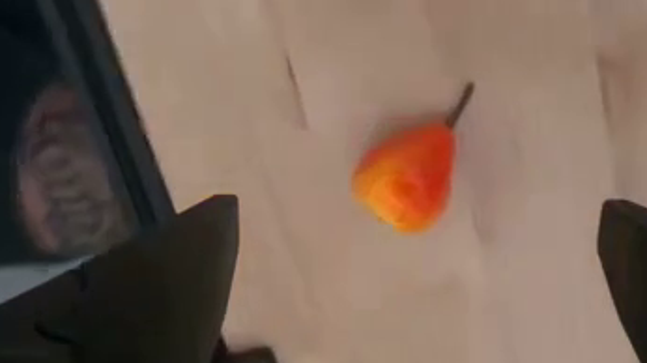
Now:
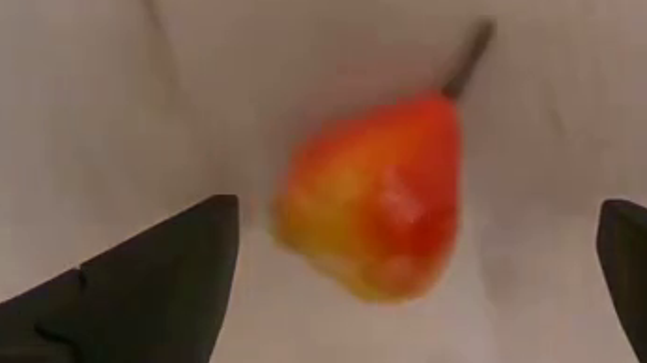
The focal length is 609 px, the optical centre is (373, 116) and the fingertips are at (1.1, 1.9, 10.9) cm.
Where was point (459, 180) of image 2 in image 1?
[452, 172]
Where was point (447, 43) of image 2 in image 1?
[447, 95]
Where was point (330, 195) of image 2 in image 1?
[380, 176]
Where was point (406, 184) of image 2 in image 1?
[420, 171]
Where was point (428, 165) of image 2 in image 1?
[435, 163]
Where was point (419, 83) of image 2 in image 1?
[432, 116]
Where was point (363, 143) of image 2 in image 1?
[399, 150]
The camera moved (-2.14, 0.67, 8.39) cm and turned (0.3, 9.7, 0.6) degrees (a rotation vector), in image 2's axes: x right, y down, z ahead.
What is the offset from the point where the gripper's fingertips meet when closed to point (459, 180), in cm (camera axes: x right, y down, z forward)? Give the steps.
Match in image 1: (452, 172)
Lens distortion: small
Corrected for the turn = (452, 172) rotated by (-0.3, -9.7, -0.6) degrees = (349, 175)
Disparity in x = 349 - 459 = -110 px
Pixels from centre = 349 - 373 = -24 px
Depth = (focal length * move right - pixels from centre * move ahead) / disparity = (609 * (-2.14) - (-24) * 8.39) / (-110) = (-1303.26 - (-201.36)) / (-110) = -1101.9 / (-110) = 10.0 cm
Right of the camera = (x - centre x) * depth / focal length = (459 - 373) * 10.0 / 609 = 1.4 cm
Down from the camera = (y - centre y) * depth / focal length = (180 - 116) * 10.0 / 609 = 1.1 cm
Offset = (right, down, depth) - fingertips = (1.4, 1.1, 10.0) - (1.1, 1.9, 10.9) = (0.3, -0.8, -0.9) cm
Between the fingers? maybe
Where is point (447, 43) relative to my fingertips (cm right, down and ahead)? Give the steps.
Match in image 1: (447, 95)
Lens distortion: small
Corrected for the turn = (447, 95) rotated by (-0.3, -9.7, -0.6) degrees = (343, 98)
Disparity in x = 343 - 447 = -104 px
Pixels from centre = 343 - 373 = -30 px
Depth = (focal length * move right - pixels from centre * move ahead) / disparity = (609 * (-2.14) - (-30) * 8.39) / (-104) = (-1303.26 - (-251.7)) / (-104) = -1051.56 / (-104) = 10.1 cm
Right of the camera = (x - centre x) * depth / focal length = (447 - 373) * 10.1 / 609 = 1.2 cm
Down from the camera = (y - centre y) * depth / focal length = (43 - 116) * 10.1 / 609 = -1.2 cm
Offset = (right, down, depth) - fingertips = (1.2, -1.2, 10.1) - (1.1, 1.9, 10.9) = (0.1, -3.1, -0.8) cm
Between the fingers? no
